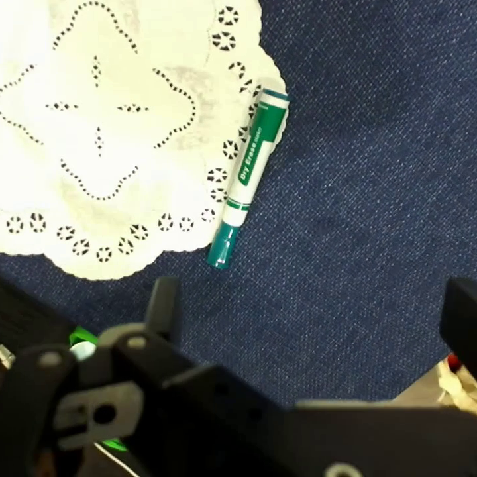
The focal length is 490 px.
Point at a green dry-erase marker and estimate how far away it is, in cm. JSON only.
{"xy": [250, 179], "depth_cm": 33.5}
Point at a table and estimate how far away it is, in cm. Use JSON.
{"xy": [387, 173], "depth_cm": 36.3}
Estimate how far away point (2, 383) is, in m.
0.10
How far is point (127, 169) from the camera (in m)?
0.34
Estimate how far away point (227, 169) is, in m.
0.35
